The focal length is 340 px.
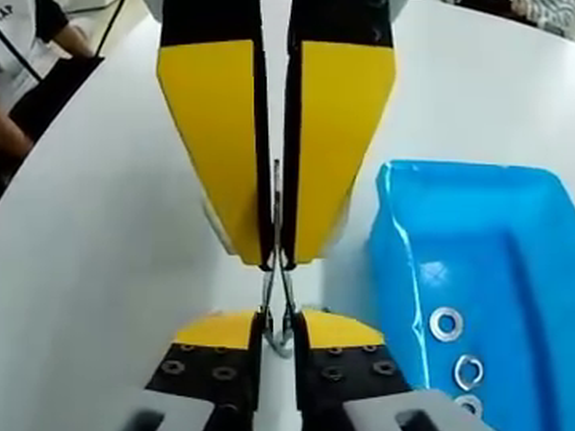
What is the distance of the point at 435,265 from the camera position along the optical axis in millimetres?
180

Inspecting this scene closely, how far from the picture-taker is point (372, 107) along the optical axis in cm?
6.4

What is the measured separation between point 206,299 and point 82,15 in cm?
337.8

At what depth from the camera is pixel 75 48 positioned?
28.57 inches

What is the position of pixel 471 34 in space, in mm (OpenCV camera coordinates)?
(294, -270, 415)

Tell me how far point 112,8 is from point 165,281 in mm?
3270

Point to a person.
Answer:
[7,40]

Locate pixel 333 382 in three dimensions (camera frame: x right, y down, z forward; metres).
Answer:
(0.011, 0.040, 0.073)

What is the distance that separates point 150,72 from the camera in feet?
0.976

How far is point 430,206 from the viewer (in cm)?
17.6

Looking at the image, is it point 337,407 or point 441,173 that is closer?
point 337,407

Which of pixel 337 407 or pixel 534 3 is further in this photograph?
pixel 534 3

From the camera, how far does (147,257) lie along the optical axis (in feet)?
0.587

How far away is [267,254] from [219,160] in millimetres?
22

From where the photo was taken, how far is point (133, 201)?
0.202 m

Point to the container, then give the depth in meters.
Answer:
[518, 249], 0.181 meters

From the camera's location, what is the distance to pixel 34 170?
0.212 m

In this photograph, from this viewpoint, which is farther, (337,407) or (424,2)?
(424,2)

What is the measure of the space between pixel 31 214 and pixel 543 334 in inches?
13.16
